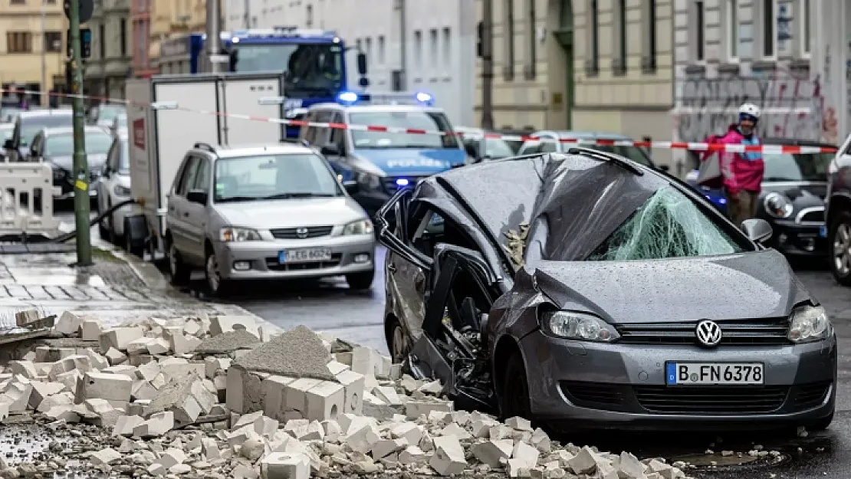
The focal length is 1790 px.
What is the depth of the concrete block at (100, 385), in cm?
924.2
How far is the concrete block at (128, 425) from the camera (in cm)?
863.3
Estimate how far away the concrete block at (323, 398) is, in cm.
846.9
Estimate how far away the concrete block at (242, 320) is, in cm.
1123.4
